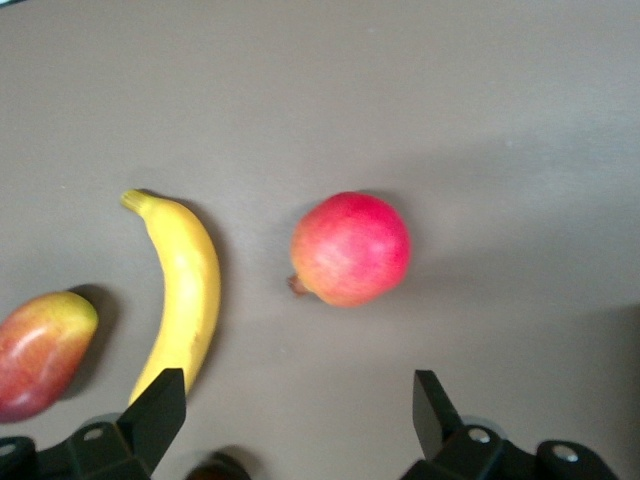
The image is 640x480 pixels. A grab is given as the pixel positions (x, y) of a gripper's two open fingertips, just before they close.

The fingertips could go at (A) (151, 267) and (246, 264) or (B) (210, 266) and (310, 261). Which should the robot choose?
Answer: A

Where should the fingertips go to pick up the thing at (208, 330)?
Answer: [[160, 289], [245, 283]]

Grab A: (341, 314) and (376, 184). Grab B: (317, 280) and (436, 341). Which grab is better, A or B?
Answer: A

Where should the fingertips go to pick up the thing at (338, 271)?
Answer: [[286, 227], [415, 270]]

